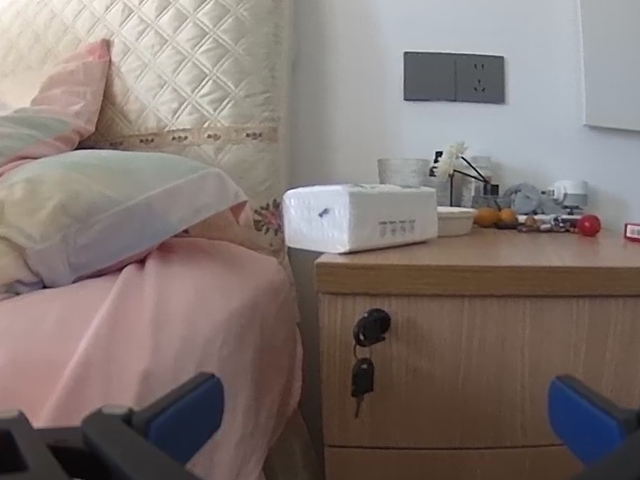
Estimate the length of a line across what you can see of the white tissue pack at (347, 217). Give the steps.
True size ≈ 16.2 cm
Endpoints: (283, 220), (437, 215)
Apparent size = sqrt((437 - 283)^2 + (220 - 215)^2) = 154 px
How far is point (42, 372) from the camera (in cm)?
22.7
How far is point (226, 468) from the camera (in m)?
0.338
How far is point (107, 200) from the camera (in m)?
0.428
